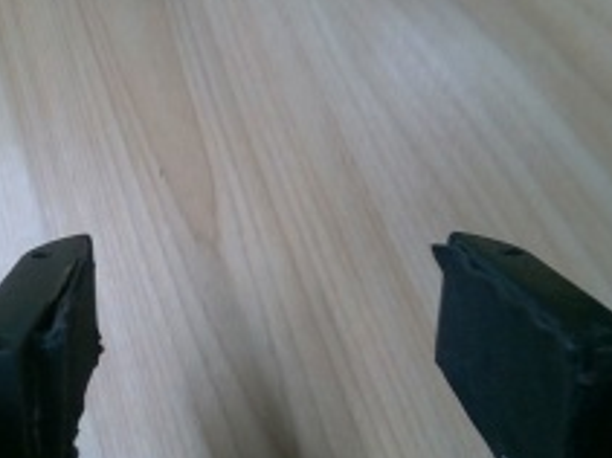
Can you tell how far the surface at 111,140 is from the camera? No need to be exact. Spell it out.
sixteen centimetres
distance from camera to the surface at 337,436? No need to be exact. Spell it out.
thirteen centimetres
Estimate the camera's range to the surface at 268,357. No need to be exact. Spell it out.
fourteen centimetres
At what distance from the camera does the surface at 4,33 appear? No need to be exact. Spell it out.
eighteen centimetres
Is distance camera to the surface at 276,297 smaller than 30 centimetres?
yes
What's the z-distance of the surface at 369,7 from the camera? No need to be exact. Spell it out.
eighteen centimetres
